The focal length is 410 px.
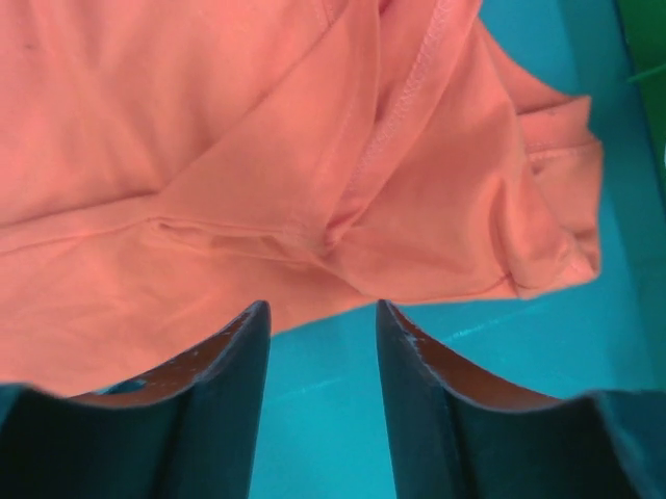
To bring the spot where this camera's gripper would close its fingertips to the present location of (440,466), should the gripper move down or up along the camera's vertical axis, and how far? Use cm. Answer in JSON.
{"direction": "down", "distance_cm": 1.7}

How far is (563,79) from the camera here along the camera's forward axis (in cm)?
19.8

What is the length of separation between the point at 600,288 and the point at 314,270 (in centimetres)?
15.2

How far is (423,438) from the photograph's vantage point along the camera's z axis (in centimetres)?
8.2

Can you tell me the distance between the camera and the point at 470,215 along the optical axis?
0.175m

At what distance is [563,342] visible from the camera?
0.715ft

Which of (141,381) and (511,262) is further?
(511,262)

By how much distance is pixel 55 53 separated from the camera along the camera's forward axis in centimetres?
18.4

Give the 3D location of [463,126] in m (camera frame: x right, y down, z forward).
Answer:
(0.059, -0.057, 0.183)

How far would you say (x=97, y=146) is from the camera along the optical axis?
0.190 meters

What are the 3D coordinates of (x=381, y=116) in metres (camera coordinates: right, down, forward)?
(0.023, -0.064, 0.192)

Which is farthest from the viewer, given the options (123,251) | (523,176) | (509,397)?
(123,251)

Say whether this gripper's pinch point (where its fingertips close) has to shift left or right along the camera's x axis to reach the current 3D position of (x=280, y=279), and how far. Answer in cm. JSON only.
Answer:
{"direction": "left", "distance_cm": 2.2}

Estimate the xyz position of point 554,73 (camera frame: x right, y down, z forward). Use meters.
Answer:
(0.109, -0.088, 0.198)

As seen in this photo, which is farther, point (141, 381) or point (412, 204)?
point (412, 204)

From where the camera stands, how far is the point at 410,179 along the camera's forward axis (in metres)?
0.191

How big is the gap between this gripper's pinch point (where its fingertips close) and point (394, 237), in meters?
0.060

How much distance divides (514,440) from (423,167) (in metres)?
0.156

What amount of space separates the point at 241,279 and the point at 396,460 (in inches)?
4.66

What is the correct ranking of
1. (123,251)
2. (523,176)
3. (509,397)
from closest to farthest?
1. (509,397)
2. (523,176)
3. (123,251)

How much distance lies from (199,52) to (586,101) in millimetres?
182

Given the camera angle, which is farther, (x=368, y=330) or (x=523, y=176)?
(x=368, y=330)

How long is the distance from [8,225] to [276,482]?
0.189 meters

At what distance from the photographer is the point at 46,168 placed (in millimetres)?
191

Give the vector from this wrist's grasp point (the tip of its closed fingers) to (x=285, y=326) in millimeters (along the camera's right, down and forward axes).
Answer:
(-20, 17, 56)

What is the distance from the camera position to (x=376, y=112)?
19.2cm

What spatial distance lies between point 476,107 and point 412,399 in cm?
14.0
